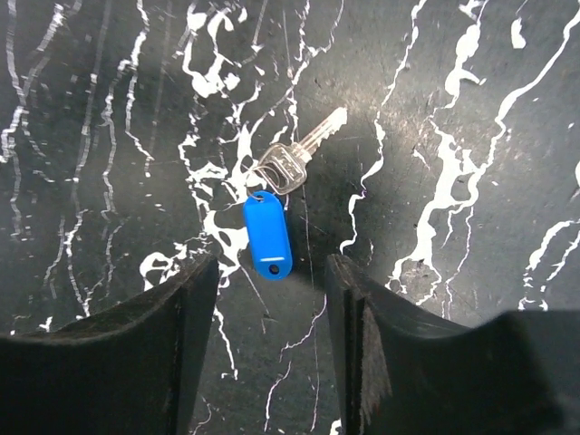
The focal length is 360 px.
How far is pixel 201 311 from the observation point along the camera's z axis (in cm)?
11.2

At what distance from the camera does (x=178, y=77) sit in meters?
0.183

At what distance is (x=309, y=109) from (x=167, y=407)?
0.139 m

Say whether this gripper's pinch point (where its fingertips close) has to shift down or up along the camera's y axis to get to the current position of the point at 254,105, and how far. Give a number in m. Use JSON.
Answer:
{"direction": "up", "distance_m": 0.074}

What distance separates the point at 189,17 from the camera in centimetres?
17.5

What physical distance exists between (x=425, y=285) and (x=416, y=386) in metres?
0.135

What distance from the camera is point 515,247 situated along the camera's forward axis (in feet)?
0.553

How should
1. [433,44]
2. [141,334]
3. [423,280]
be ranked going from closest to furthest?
[141,334], [433,44], [423,280]

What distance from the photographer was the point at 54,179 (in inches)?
8.30

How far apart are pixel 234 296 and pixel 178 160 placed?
0.082 meters

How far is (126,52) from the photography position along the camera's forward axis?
185mm

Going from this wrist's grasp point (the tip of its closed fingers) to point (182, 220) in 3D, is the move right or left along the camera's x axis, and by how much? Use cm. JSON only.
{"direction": "left", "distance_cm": 5.3}

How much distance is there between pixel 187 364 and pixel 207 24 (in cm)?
15.7

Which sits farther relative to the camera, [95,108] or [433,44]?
[95,108]

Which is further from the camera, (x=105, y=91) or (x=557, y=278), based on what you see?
(x=105, y=91)

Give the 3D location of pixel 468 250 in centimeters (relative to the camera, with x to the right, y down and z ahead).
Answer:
(8.7, 1.5, 17.3)

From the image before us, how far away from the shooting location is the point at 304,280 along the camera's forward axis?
0.193 metres

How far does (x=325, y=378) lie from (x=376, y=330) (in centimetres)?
15.2

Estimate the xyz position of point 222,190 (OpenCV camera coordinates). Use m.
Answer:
(-0.037, -0.016, 0.191)

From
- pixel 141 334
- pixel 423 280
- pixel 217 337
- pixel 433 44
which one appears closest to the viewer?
pixel 141 334

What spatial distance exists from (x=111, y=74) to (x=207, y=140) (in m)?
0.064

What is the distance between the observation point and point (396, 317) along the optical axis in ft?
0.259

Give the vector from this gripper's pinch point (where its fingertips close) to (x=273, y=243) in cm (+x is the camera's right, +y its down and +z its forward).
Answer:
(-0.1, -0.5, 3.8)

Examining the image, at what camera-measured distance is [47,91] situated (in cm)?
19.9

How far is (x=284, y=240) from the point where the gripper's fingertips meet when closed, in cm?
3.7

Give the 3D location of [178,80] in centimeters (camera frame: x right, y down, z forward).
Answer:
(-5.8, -7.3, 18.3)

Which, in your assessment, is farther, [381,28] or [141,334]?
[381,28]
